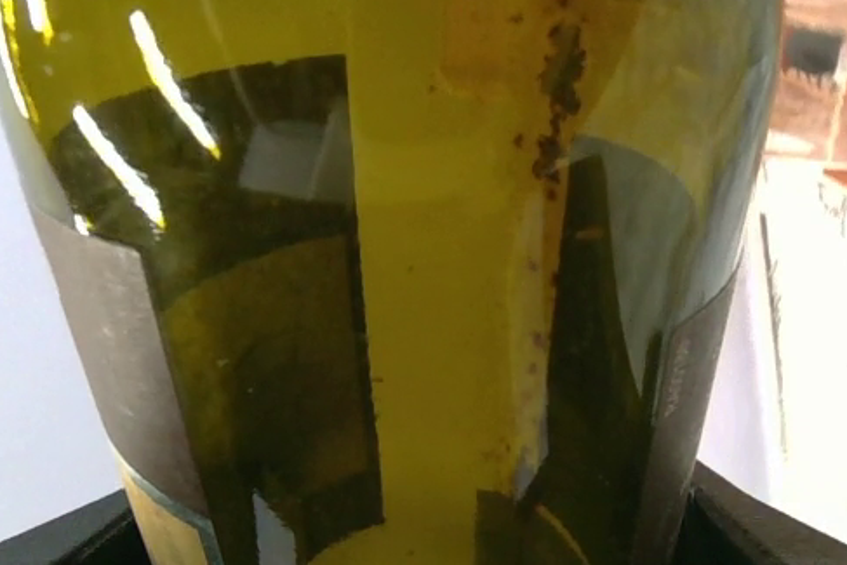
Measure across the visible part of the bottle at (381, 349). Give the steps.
True size ≈ 6.1 cm
Endpoints: (79, 349), (715, 349)
Size in the image = 715 - 79 = 636 px
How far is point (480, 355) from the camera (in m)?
0.063
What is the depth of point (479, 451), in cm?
6.7
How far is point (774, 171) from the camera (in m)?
0.632
